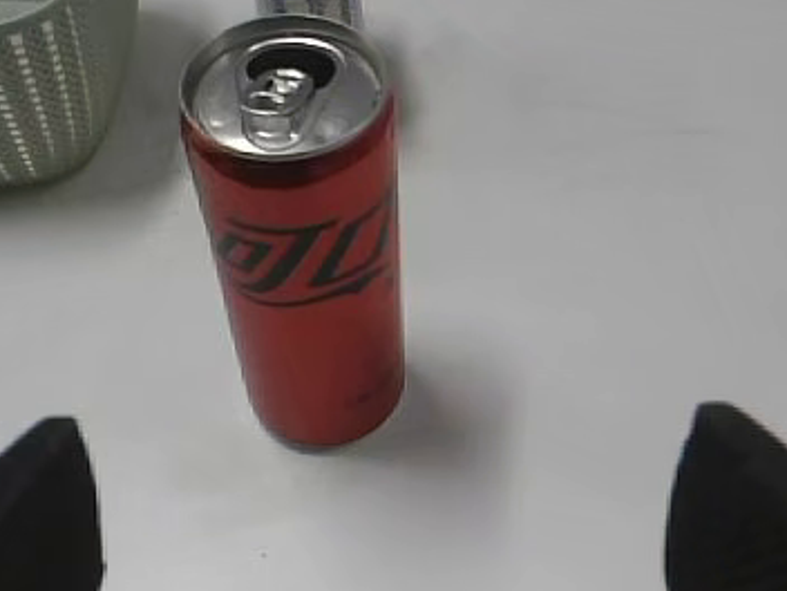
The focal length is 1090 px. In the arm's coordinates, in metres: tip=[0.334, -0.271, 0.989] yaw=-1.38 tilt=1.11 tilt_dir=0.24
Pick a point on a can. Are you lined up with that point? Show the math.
Can: at (307, 258)
Spot straight below the gripper: below the image
Error right in the image: about -0.028 m
Error up in the image: about 0.127 m
Image right, in the arm's axes = (cos(yaw), sin(yaw)) = (cos(-1.38), sin(-1.38)) = (0.190, -0.982)
Image up, in the arm's axes = (-sin(yaw), cos(yaw)) = (0.982, 0.190)
Move = error right * image right + error up * image up = -0.028 * (0.190, -0.982) + 0.127 * (0.982, 0.190) = (0.119, 0.052) m
Target = tip + move = (0.334, -0.271) + (0.119, 0.052) = (0.453, -0.219) m
Distance to move = sqrt(0.119^2 + 0.052^2) = 0.130 m
Lined up (within 0.02 m)? 0.130 >= 0.02, so no
